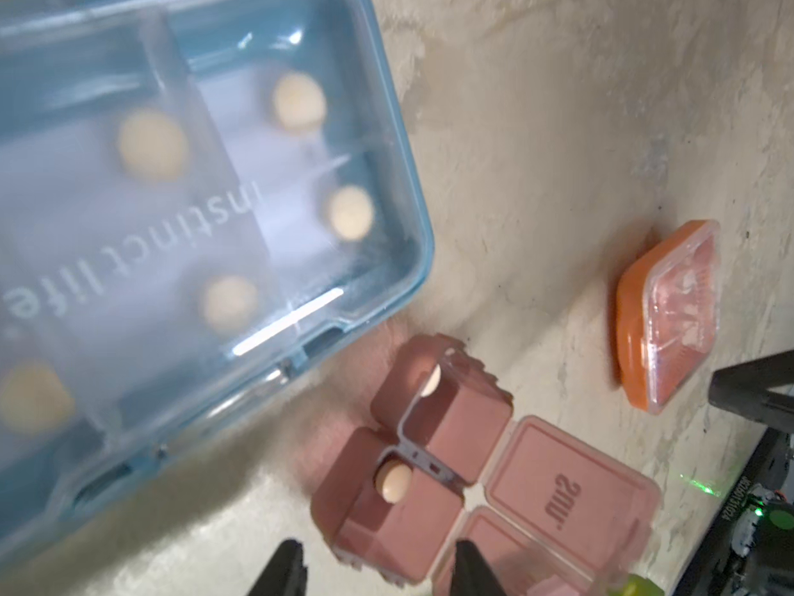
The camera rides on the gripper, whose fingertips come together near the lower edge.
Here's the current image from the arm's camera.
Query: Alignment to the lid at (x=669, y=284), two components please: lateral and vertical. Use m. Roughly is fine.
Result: Right by 0.12 metres; up by 0.02 metres.
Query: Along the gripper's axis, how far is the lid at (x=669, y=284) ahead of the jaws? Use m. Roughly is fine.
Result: 0.11 metres.
